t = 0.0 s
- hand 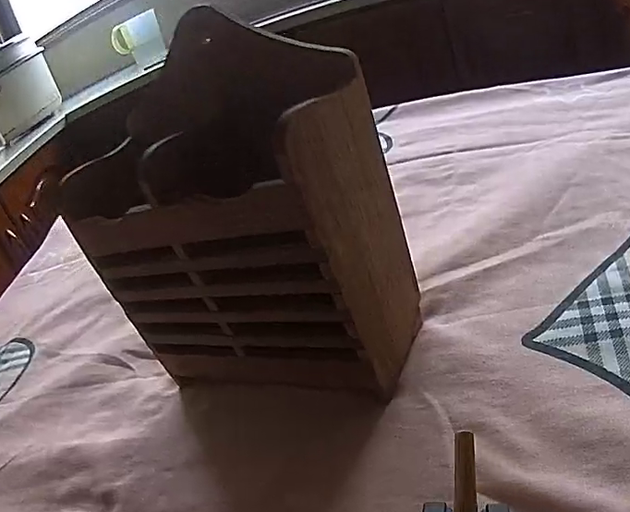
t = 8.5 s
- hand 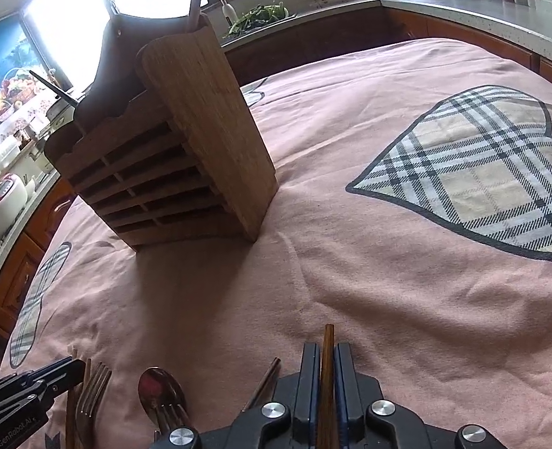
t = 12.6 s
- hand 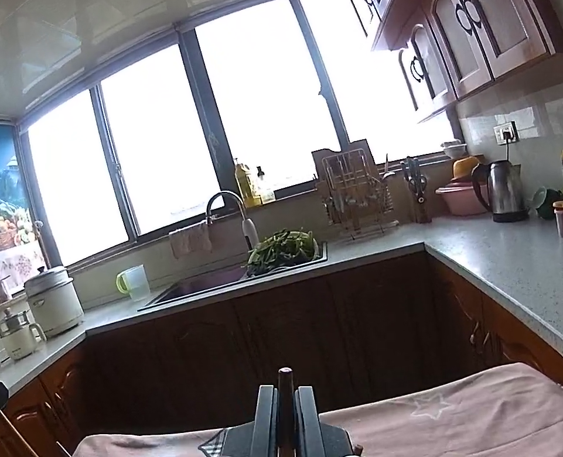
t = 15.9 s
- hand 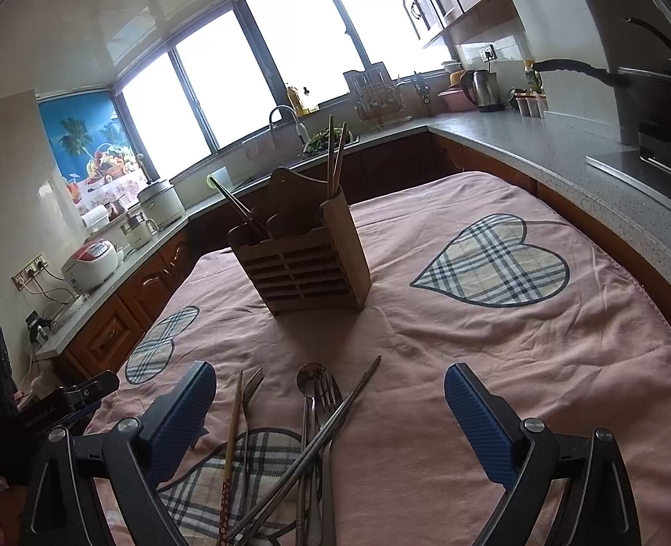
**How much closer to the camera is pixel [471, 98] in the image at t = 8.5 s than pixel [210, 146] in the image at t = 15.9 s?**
1826 millimetres

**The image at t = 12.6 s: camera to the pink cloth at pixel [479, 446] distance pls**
311 millimetres

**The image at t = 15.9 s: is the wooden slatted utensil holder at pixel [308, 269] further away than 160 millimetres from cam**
yes

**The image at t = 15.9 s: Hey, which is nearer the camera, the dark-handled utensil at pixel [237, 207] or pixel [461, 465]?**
pixel [461, 465]

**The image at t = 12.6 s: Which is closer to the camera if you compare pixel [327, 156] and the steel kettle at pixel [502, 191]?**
the steel kettle at pixel [502, 191]

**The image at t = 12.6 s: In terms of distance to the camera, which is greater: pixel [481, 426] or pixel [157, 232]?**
pixel [157, 232]

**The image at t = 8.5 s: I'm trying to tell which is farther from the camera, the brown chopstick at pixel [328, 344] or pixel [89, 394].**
pixel [89, 394]

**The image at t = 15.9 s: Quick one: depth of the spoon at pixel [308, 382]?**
272 millimetres

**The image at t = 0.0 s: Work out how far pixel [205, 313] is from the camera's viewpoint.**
273 millimetres

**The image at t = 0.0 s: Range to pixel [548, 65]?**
1203 millimetres

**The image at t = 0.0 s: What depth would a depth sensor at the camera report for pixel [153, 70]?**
1412 millimetres

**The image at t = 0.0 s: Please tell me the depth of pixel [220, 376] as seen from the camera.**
306 millimetres

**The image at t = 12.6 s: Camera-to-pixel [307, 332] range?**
1265 millimetres

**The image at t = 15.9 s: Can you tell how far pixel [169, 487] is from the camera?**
205 millimetres

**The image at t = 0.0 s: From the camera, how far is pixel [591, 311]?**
250 millimetres

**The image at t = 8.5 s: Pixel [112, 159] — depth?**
171 millimetres

